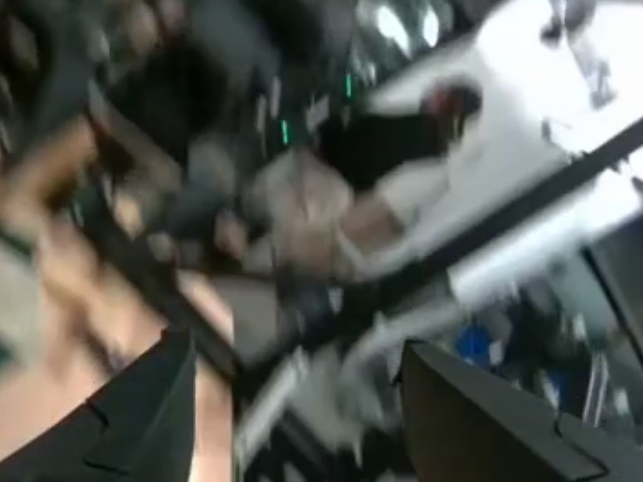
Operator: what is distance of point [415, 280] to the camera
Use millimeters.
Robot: 702 mm
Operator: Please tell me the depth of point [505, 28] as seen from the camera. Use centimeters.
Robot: 423.0 cm
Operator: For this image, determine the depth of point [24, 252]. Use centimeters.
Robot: 29.6 cm
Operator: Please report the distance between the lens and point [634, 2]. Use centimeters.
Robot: 355.9 cm
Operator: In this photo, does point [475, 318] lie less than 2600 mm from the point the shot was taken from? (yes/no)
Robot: no
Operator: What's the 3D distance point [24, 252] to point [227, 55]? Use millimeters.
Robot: 146 mm
